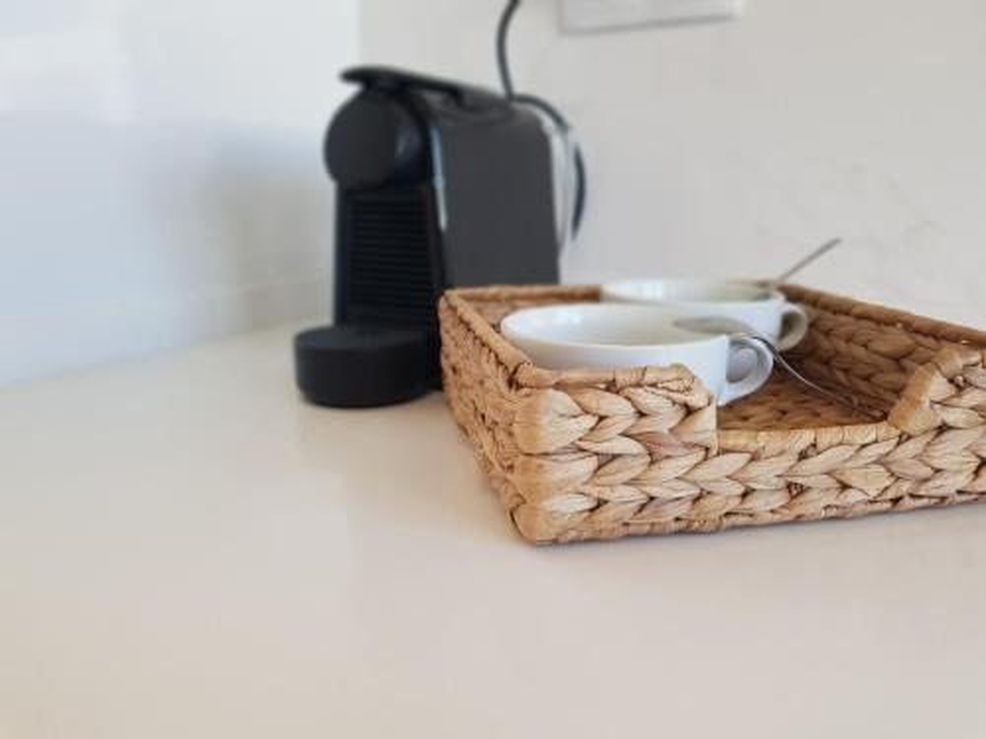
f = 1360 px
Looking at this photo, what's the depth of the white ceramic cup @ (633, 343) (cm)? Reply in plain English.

I'd say 65.3 cm.

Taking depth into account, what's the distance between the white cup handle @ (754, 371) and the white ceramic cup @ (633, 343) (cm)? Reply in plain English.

Roughly 6.3 cm in a straight line.

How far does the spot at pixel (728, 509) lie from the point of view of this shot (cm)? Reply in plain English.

I'd say 55.8 cm.

